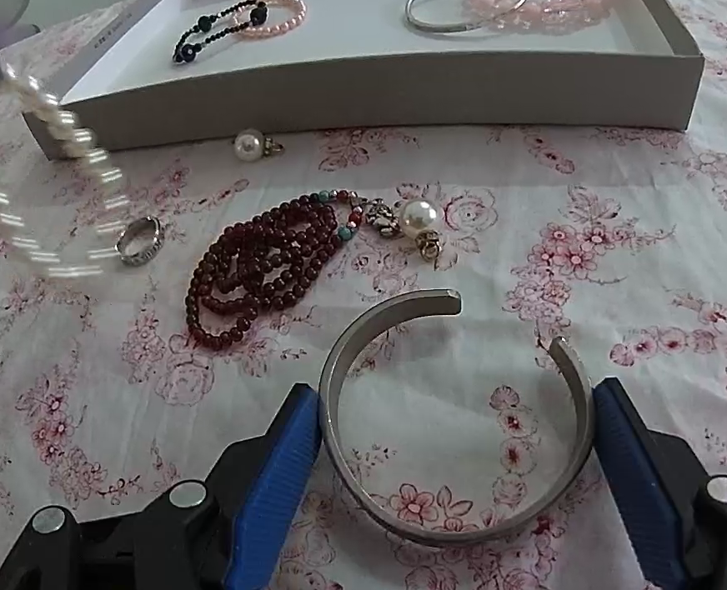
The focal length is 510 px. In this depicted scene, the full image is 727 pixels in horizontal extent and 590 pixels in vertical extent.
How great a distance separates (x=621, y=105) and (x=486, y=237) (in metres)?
0.077

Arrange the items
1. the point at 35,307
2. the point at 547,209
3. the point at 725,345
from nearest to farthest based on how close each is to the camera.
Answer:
1. the point at 725,345
2. the point at 547,209
3. the point at 35,307

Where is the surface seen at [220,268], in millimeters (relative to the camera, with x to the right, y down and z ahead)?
(-48, -8, 168)

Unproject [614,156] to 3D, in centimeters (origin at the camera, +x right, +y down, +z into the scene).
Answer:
(9.0, -5.1, 16.7)

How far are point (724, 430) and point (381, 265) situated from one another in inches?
4.35

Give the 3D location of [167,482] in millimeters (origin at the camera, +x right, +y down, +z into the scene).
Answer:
(-56, 52, 131)

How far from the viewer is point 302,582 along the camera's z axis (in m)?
0.108

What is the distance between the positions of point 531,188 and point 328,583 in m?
0.136

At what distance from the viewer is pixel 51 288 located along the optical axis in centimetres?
18.7

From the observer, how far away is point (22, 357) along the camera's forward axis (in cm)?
16.9

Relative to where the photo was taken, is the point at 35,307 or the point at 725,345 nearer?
the point at 725,345

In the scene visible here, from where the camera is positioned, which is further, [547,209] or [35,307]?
[35,307]

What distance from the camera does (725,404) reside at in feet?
0.353

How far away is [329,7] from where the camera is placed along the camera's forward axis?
0.929 ft

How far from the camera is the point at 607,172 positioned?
163mm

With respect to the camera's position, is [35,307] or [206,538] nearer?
[206,538]

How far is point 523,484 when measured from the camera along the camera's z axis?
0.367 feet

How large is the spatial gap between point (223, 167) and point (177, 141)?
3.7 centimetres

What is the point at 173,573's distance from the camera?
64mm

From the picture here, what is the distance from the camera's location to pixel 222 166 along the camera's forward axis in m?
0.206

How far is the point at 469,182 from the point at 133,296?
0.126 m

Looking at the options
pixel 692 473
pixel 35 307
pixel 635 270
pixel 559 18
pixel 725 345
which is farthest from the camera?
pixel 559 18

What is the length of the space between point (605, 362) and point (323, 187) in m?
0.114
